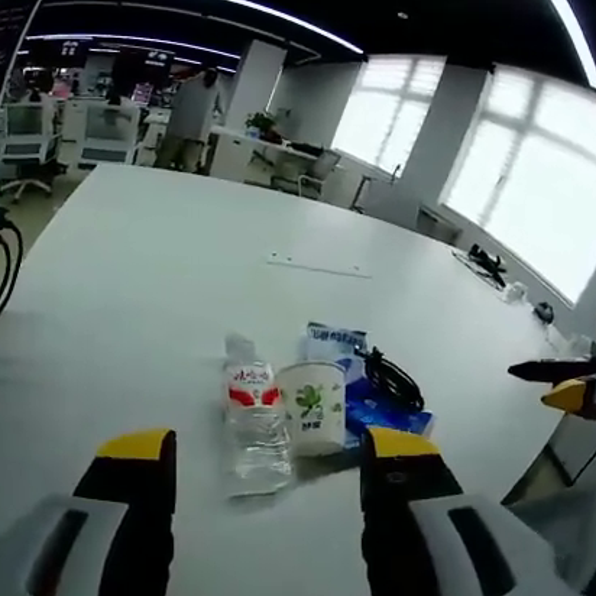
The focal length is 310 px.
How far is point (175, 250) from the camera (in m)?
0.544
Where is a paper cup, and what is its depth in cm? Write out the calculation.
Pixel: (313, 405)
Edges: (285, 415), (343, 400)
Size in pixels = sqrt((343 - 285)**2 + (415 - 400)**2) = 60 px
True size ~ 5.6 cm
Distance = focal length * true size / size in pixels = 310 * 5.6 / 60 = 28.9 cm
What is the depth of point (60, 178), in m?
2.683
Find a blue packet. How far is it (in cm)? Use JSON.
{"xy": [375, 414], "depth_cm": 33.2}
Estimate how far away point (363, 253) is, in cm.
86.7
